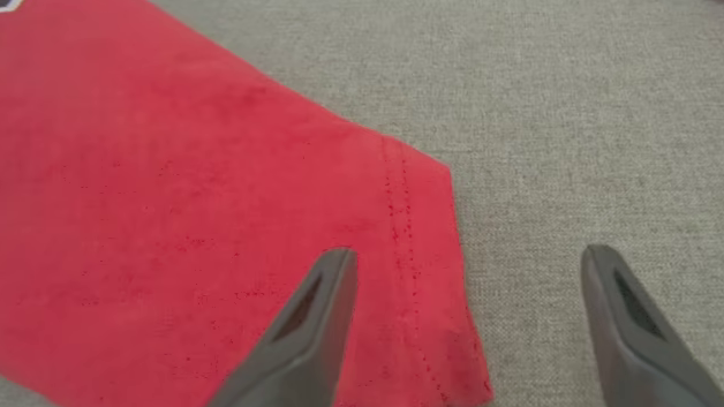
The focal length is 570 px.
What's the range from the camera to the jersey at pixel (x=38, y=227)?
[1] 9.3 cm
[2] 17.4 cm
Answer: 2
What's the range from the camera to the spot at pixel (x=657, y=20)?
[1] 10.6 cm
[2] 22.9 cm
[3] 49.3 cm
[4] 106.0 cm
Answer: 2
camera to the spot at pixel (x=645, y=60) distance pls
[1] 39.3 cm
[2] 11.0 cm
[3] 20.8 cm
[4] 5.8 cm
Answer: 3
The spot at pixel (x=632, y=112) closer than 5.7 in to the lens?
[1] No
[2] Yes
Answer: 1
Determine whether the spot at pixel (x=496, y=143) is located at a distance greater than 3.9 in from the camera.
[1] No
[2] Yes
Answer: 2
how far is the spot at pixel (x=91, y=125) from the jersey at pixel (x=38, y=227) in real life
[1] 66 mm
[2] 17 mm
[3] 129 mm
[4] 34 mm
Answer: 4
